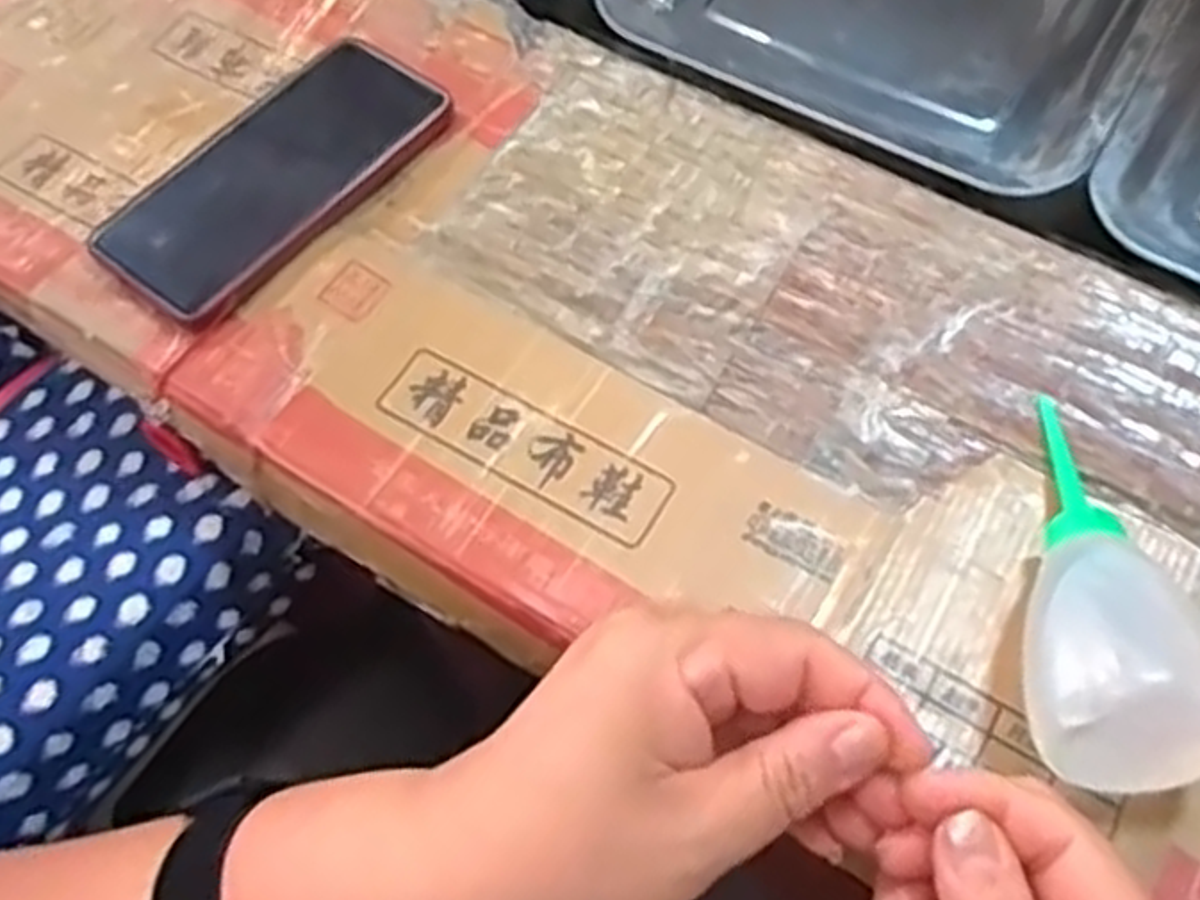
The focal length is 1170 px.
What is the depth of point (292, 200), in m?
0.54
